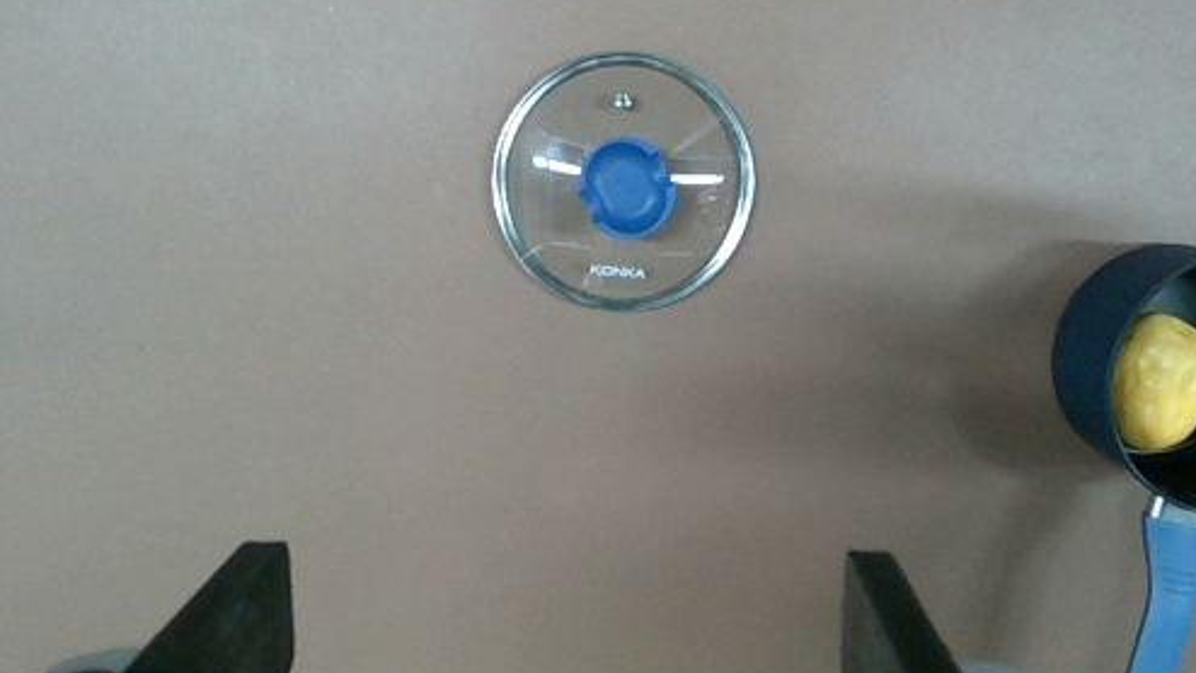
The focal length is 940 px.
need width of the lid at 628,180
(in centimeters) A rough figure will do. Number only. 17
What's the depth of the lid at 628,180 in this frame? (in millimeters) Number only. 569
